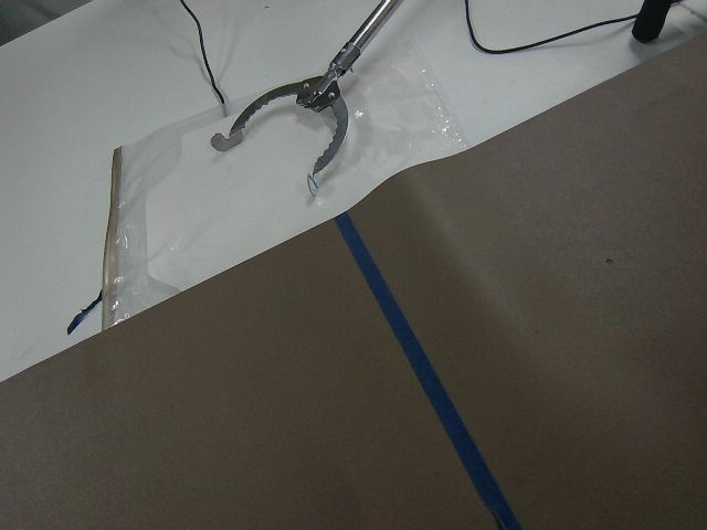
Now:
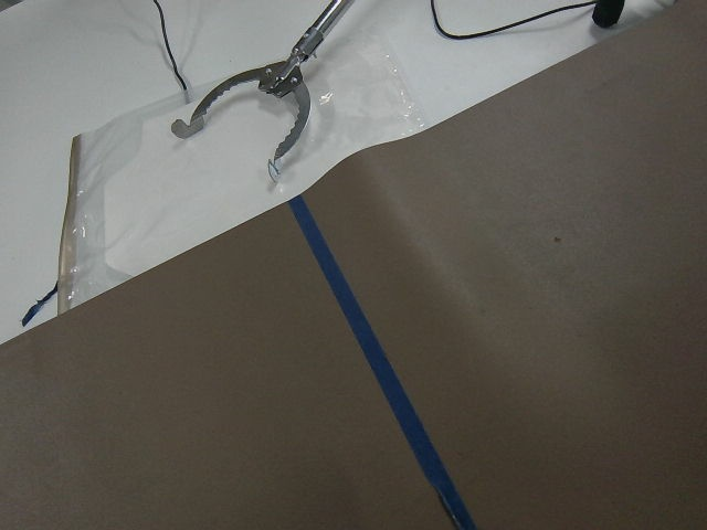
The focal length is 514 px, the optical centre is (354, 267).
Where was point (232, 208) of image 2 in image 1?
[271, 221]
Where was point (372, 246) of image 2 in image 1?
[421, 265]
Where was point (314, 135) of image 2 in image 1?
[351, 149]
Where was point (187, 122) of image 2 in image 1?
[226, 135]
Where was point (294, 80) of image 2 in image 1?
[331, 94]
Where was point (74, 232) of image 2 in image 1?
[117, 243]
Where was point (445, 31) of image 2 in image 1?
[481, 45]
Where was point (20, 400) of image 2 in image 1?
[74, 411]
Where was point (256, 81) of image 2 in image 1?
[294, 95]
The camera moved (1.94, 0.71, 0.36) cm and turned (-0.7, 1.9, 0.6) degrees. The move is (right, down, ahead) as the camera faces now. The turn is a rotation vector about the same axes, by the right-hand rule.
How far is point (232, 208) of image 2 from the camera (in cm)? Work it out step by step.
Match in image 1: (271, 221)
Lens distortion: small
Without the rotation = (271, 221) rotated by (0.7, -1.9, -0.6) degrees = (253, 215)
Shift in x = 253 - 232 = 21 px
Pixels from centre = 253 - 354 = -101 px
Depth = (focal length * move right - pixels from centre * move ahead) / shift = (514 * 1.94 - (-101) * 0.36) / 21 = (997.16 - (-36.36)) / 21 = 1033.52 / 21 = 49.2 cm
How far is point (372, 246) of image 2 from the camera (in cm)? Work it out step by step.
Match in image 1: (421, 265)
Lens distortion: small
Without the rotation = (421, 265) rotated by (0.7, -1.9, -0.6) degrees = (404, 258)
Shift in x = 404 - 372 = 32 px
Pixels from centre = 404 - 354 = 50 px
Depth = (focal length * move right - pixels from centre * move ahead) / shift = (514 * 1.94 - 50 * 0.36) / 32 = (997.16 - 18) / 32 = 979.16 / 32 = 30.6 cm
